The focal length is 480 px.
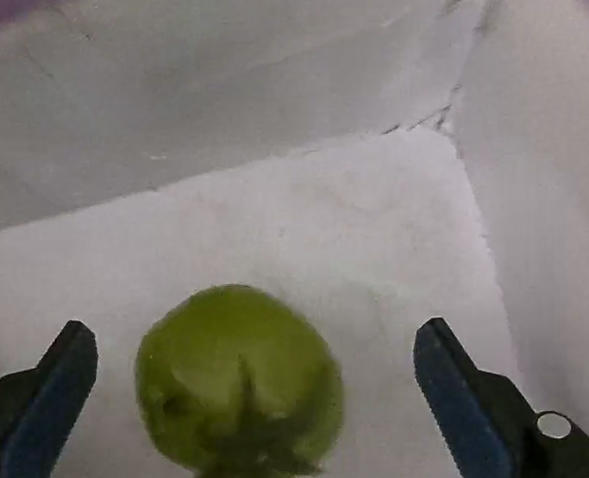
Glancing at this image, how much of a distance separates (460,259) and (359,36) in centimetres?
10.0

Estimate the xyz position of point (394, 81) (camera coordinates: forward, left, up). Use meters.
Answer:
(0.163, -0.036, 0.055)

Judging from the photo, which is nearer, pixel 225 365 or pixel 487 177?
pixel 225 365

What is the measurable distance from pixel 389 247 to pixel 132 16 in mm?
130

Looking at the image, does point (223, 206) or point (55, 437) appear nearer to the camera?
point (55, 437)

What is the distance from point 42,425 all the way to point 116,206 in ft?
0.472

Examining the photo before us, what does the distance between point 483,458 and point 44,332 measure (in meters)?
0.197

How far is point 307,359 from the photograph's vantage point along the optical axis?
136 mm

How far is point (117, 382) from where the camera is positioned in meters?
0.196

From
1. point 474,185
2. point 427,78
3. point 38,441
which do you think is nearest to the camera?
point 38,441

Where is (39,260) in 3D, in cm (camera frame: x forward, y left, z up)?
(20.7, 12.1, -1.2)

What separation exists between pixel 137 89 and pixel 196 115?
2.6cm

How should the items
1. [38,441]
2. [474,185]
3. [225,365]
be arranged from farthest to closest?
[474,185] > [225,365] > [38,441]

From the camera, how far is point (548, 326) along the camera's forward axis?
146 millimetres

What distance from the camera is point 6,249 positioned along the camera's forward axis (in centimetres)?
21.0

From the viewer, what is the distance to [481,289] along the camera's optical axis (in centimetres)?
18.6

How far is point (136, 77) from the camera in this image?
0.133m

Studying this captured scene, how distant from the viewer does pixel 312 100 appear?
167mm

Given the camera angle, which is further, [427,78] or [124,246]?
[124,246]

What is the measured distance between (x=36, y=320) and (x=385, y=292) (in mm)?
160

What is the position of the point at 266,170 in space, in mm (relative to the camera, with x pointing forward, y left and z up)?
(202, 12, 29)

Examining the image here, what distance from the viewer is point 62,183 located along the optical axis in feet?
0.598

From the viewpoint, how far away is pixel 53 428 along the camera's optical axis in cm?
8.0
